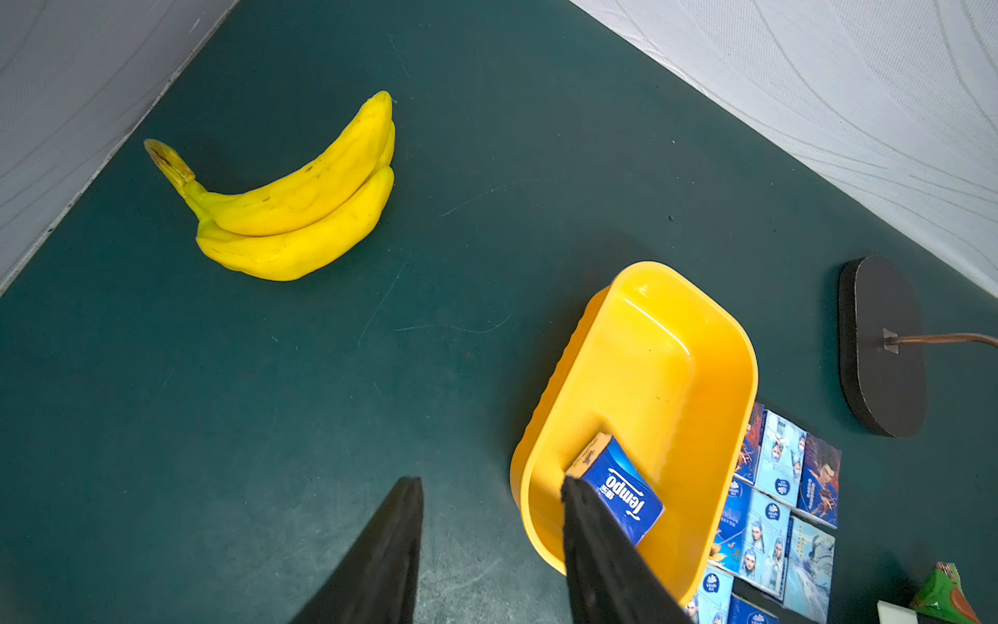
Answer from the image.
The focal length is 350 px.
Sideways move to line up with the shallow yellow-orange plastic storage box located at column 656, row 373, please. Report lengths in mm. Return JSON. Positive means right.
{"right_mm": 165}

How far ahead, along the approach direction, is the shallow yellow-orange plastic storage box from the gripper fingers (mm)? Return JSON.
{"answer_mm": 224}

